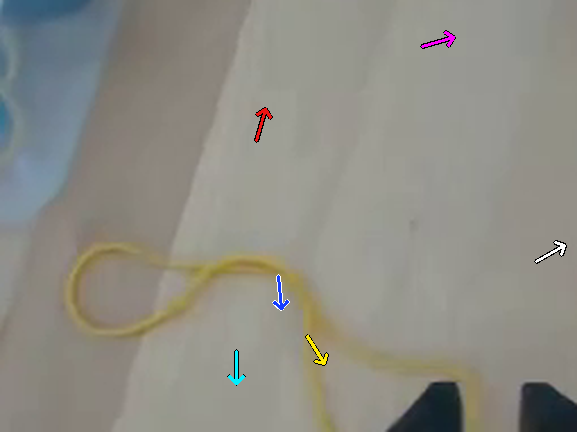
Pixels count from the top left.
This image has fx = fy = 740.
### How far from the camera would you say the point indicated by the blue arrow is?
22.7 cm.

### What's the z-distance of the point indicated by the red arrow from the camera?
24.7 cm.

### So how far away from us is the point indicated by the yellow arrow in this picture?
21.9 cm.

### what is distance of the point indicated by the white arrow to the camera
21.0 cm.

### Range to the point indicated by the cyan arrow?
22.5 cm.

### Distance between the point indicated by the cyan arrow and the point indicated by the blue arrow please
2.7 cm.

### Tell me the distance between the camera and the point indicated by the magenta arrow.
23.6 cm.

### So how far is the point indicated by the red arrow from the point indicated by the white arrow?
10.5 cm.

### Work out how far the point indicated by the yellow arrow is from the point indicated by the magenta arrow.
11.1 cm.

